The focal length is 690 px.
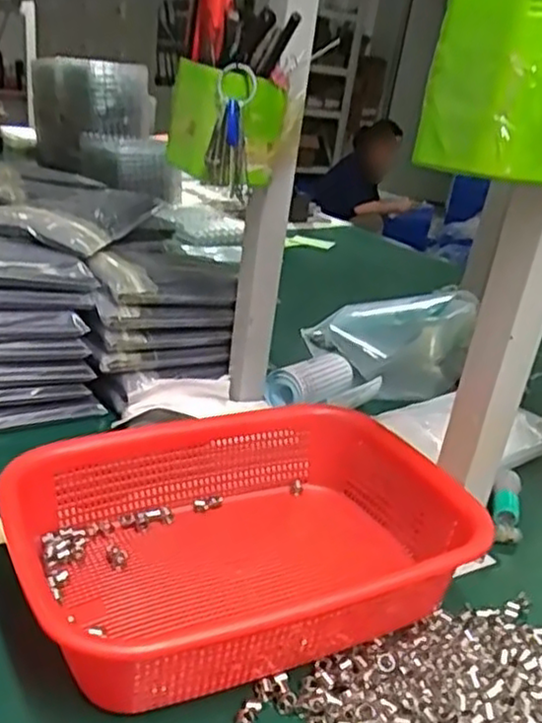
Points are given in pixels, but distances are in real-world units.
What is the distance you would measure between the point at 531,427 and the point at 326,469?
249 millimetres

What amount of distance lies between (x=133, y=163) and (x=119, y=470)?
1495mm

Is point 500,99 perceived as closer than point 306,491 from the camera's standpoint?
Yes

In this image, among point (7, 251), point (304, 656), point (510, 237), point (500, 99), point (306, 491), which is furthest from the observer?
point (7, 251)

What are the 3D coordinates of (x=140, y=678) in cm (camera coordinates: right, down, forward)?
(-6.7, 16.3, 33.1)

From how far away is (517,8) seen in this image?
1.101 ft

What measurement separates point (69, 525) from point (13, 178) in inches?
28.22

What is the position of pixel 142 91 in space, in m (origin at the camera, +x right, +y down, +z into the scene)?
(-0.373, -0.754, 2.086)

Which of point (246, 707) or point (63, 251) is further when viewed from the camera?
point (63, 251)

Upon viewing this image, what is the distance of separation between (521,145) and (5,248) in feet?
1.596

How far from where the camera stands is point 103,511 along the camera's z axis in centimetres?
49.6

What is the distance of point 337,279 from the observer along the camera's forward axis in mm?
1676

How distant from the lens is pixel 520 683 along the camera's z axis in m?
0.366

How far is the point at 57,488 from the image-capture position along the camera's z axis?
0.465 metres

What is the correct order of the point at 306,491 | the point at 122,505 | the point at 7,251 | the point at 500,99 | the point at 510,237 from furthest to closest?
the point at 7,251, the point at 306,491, the point at 122,505, the point at 510,237, the point at 500,99

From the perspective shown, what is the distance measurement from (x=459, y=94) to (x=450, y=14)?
0.040 metres

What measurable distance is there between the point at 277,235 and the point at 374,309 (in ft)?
0.872

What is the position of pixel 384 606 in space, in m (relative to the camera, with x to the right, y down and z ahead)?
(0.072, 0.157, 0.423)

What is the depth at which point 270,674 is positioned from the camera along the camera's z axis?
1.244 feet

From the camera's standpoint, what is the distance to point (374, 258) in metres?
1.658

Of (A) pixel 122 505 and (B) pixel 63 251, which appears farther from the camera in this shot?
(B) pixel 63 251

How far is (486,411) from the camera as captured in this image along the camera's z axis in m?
0.457

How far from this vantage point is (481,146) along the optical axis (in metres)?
0.356
